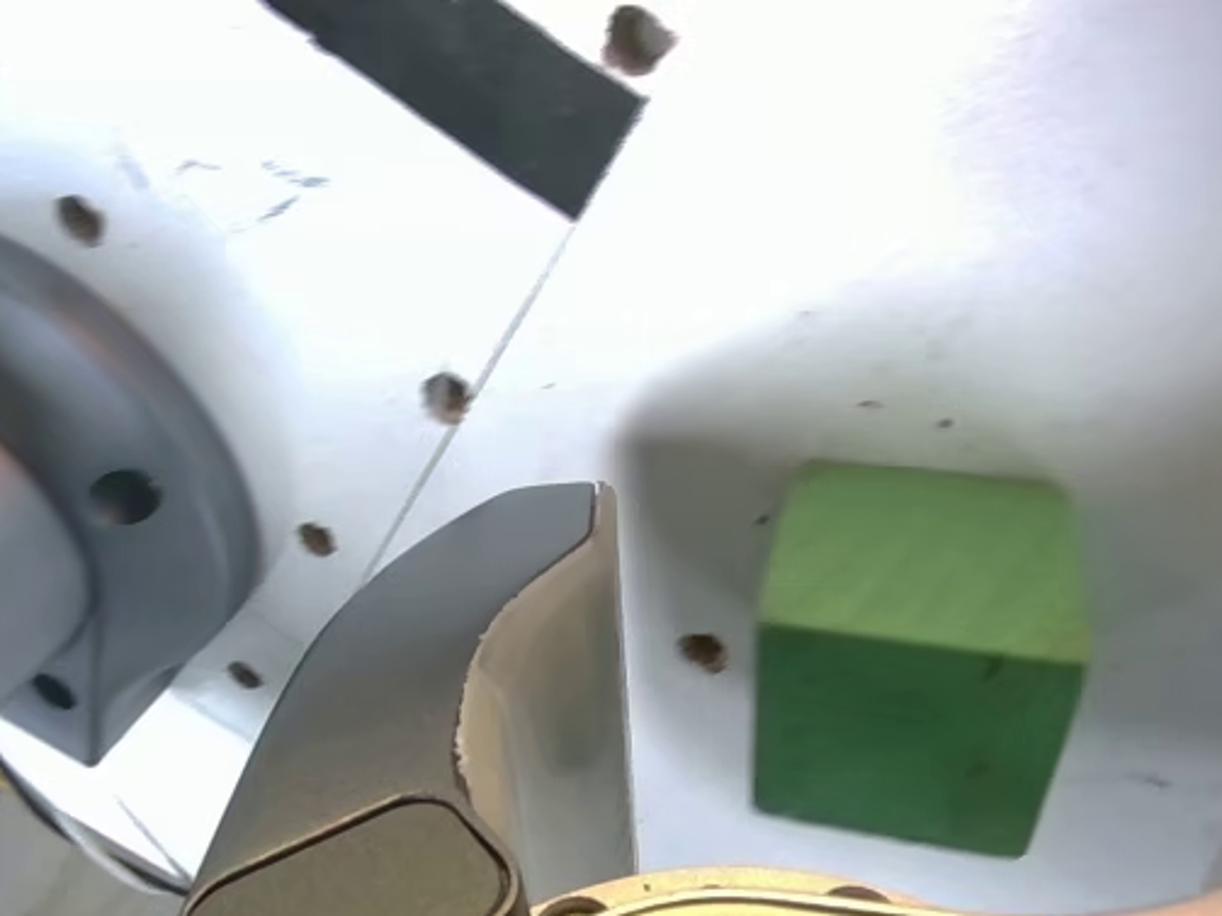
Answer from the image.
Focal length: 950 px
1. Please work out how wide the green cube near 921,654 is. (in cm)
about 3.9 cm
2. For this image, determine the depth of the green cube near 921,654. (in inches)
about 4.7 in
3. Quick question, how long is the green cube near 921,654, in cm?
about 5.5 cm
